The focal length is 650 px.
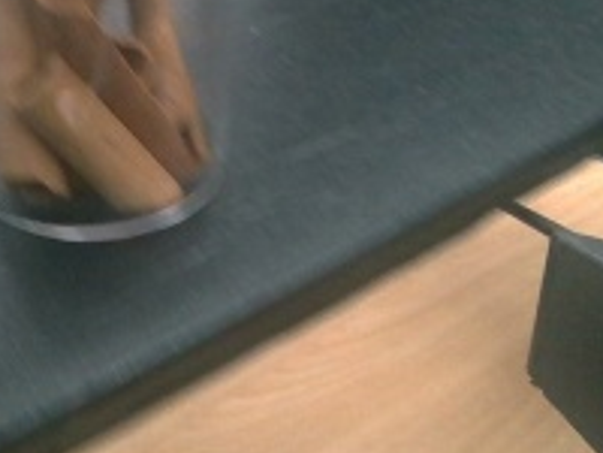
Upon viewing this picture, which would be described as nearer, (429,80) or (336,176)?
(336,176)

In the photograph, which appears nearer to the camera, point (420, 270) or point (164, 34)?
point (164, 34)

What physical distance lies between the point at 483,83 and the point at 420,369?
230mm

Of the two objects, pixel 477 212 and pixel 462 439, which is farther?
pixel 462 439

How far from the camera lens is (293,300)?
0.444 feet

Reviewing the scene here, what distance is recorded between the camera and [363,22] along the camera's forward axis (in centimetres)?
25.0

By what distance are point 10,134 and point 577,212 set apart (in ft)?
1.639

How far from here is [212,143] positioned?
0.149 meters

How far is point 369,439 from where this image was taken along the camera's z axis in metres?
0.360

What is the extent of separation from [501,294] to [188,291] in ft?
1.213

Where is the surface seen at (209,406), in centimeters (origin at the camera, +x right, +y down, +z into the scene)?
(-5.2, 10.0, 36.2)

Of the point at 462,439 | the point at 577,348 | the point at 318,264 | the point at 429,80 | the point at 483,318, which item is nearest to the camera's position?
the point at 577,348

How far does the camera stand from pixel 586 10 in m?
0.273

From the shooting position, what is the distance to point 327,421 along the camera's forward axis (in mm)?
366

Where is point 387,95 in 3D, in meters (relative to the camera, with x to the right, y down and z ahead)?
(0.025, -0.040, 0.203)

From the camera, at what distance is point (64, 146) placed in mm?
125

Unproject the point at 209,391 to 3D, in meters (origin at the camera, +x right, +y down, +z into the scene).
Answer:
(-0.053, 0.094, 0.371)

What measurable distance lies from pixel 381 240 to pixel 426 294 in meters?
0.315

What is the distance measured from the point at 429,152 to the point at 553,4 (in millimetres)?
137

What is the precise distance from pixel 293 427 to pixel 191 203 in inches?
9.55

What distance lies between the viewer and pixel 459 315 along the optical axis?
0.443 metres

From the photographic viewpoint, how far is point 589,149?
0.656 ft

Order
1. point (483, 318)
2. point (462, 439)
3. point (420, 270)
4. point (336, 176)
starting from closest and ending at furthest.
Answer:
point (336, 176) → point (462, 439) → point (483, 318) → point (420, 270)
